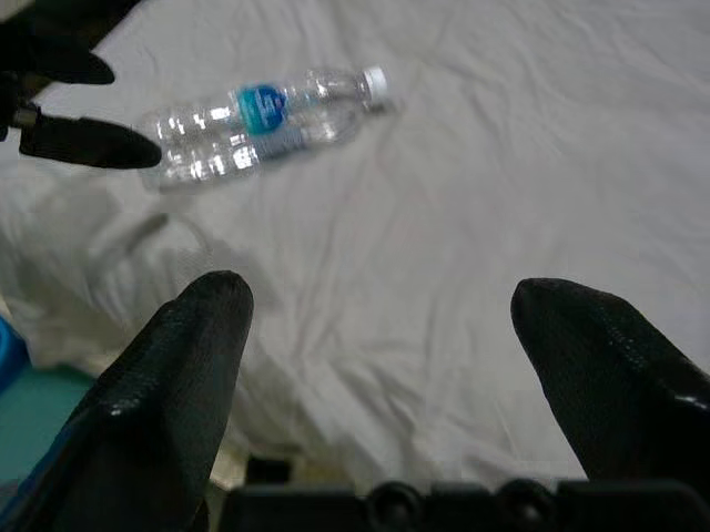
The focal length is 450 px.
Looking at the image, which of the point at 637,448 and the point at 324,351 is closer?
the point at 637,448

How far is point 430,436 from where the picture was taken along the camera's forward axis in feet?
0.870

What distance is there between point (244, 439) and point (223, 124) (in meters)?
0.260

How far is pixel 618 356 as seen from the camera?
67 mm

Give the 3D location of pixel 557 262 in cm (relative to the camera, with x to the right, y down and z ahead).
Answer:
(12.9, -0.1, 28.4)

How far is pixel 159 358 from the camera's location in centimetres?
6.5

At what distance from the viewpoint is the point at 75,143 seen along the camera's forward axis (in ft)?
0.839

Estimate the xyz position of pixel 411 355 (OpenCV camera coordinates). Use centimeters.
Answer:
(3.5, 5.8, 28.1)

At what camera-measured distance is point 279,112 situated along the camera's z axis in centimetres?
33.4

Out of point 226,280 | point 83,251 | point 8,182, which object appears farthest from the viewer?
point 8,182

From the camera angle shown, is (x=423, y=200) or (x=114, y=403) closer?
(x=114, y=403)

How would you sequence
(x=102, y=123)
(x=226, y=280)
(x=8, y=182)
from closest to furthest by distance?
1. (x=226, y=280)
2. (x=102, y=123)
3. (x=8, y=182)

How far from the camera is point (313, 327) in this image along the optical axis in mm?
304

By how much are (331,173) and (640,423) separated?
1.007ft

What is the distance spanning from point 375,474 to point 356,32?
37.8cm

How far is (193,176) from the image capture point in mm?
371

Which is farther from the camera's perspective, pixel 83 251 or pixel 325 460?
pixel 83 251

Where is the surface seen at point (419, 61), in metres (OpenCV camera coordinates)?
(0.056, -0.176, 0.390)

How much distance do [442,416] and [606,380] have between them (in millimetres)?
210

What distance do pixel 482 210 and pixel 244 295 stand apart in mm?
243

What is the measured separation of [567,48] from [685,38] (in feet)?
0.285

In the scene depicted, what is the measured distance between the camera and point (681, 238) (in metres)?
0.276

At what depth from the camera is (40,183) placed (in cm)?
41.0
